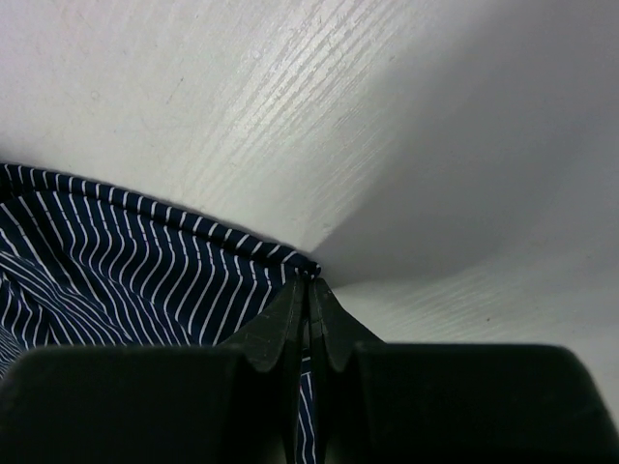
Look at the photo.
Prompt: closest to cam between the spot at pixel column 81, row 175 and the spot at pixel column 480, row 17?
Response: Closer: the spot at pixel column 480, row 17

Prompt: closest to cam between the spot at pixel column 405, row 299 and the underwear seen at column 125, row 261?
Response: Closer: the spot at pixel column 405, row 299

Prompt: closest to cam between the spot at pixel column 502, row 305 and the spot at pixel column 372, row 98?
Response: Closer: the spot at pixel column 372, row 98

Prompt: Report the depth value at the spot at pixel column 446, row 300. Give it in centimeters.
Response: 14.5 centimeters or so.

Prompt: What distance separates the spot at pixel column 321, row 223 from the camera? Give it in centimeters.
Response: 14.2 centimeters from the camera.

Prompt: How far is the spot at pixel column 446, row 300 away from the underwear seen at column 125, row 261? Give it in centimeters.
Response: ~14.2 centimeters

